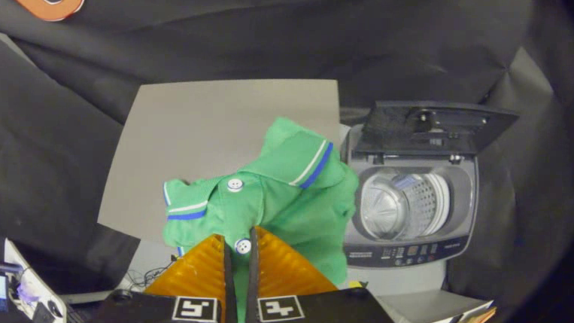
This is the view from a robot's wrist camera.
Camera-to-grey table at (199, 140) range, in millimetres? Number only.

340

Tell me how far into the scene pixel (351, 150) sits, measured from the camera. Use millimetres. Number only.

589

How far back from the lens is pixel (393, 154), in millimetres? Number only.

575

